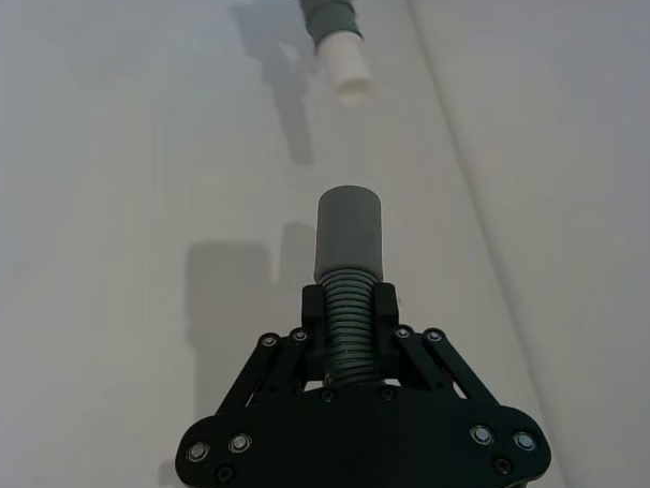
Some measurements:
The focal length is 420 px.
- farther item, the point at <534, 115> vs the point at <640, 85>: The point at <534, 115>
- the point at <106, 221> vs the point at <368, 351> nearer: The point at <368, 351>
- the point at <0, 178> observed depth: 22 centimetres
- depth to the point at <112, 363>: 21 centimetres
- viewer distance to the point at <578, 226>: 36 centimetres
